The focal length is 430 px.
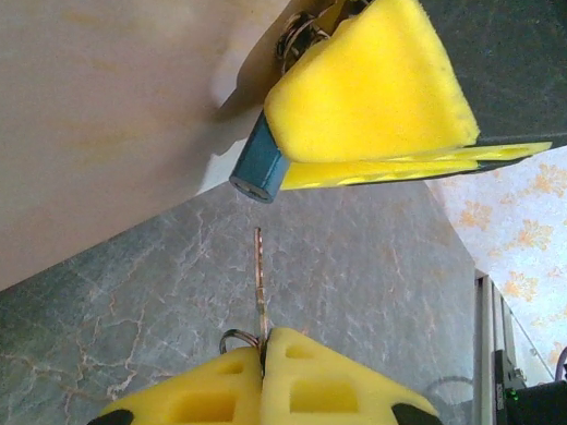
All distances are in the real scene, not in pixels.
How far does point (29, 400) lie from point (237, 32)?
0.129 m

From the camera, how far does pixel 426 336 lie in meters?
0.418

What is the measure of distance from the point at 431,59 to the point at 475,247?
29.78 inches

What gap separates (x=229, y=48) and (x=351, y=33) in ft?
0.077

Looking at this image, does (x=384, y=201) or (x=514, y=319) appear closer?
(x=384, y=201)

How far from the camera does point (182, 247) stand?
216mm

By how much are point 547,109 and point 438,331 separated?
39.9 centimetres

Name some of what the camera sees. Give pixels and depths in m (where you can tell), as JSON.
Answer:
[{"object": "pink flower-printed tin box", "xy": [77, 88]}, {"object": "small blue-bodied padlock", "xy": [258, 165], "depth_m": 0.089}, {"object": "thin silvery metal key", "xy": [260, 274]}]

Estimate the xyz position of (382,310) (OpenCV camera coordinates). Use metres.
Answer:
(0.082, 0.081, 0.367)

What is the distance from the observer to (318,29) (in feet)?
0.311

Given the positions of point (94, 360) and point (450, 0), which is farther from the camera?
point (94, 360)

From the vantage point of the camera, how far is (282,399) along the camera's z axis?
0.063m

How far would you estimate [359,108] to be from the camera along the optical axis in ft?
0.275

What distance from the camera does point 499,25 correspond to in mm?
86

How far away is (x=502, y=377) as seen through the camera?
0.520 metres

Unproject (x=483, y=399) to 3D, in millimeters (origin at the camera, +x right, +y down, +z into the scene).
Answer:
(205, 192, 458)

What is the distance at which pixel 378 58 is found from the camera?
0.082 metres

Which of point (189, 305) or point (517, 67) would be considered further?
point (189, 305)
